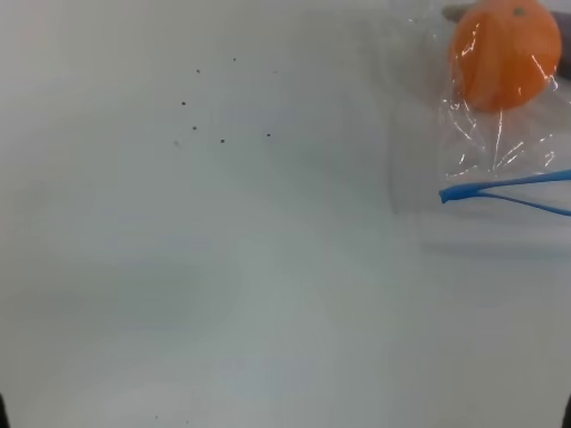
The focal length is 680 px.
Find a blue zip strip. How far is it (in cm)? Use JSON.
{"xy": [458, 192], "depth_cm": 45.1}
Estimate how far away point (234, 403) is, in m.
0.374
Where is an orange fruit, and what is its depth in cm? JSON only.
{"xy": [505, 47], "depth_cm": 45.6}
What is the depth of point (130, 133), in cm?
47.9
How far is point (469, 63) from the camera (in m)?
0.480
